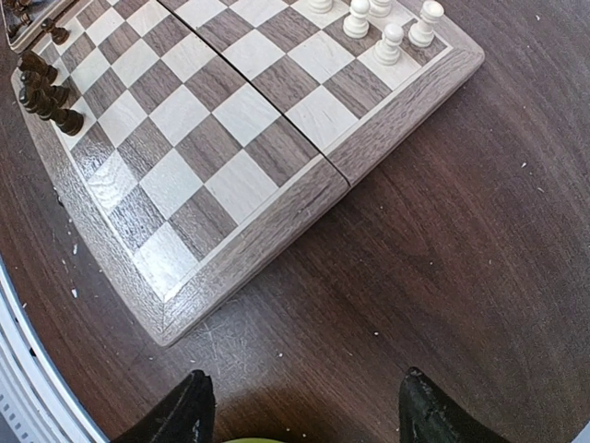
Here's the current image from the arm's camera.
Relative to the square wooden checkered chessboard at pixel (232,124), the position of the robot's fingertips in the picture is lower.
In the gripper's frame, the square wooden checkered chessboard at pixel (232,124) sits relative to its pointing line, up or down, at 3 inches up.
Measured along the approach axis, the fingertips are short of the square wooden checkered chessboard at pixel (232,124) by 4 inches.
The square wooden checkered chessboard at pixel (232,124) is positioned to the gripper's left.
